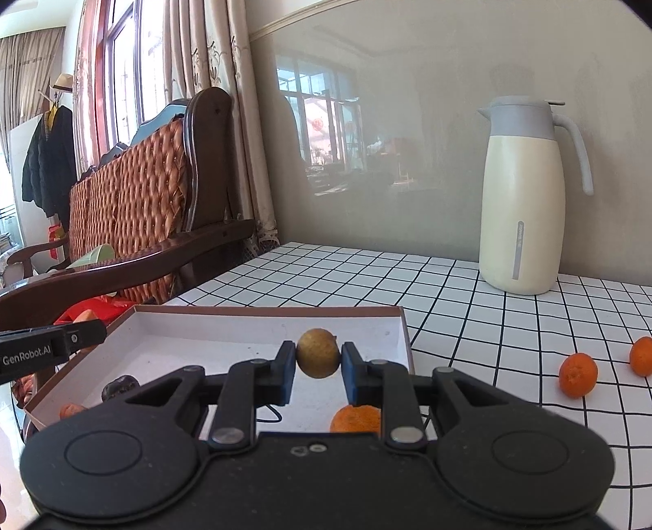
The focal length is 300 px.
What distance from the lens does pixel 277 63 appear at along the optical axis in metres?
0.578

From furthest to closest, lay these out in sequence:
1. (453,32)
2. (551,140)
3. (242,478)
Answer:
(453,32), (551,140), (242,478)

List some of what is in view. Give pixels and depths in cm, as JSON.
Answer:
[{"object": "small brown fruit", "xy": [318, 352], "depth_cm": 12.8}, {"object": "box", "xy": [261, 314], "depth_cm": 31.2}]

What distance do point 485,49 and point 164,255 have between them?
0.682 m

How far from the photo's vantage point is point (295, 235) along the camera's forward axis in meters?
0.731

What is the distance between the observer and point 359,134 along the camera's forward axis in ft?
1.808

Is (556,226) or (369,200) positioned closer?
(556,226)

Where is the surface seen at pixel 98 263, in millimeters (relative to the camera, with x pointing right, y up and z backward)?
(-394, 24, -442)

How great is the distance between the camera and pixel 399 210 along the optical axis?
0.563 meters

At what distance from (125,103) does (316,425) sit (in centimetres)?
214.6

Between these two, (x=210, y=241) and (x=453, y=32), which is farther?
(x=210, y=241)

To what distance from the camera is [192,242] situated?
552mm

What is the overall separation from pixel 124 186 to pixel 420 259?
2.965ft

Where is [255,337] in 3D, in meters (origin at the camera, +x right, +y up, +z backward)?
(-0.068, -0.065, -0.320)

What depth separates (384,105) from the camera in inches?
19.65

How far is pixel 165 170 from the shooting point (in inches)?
24.77

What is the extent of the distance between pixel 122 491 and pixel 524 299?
442mm

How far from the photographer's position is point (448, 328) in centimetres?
31.7
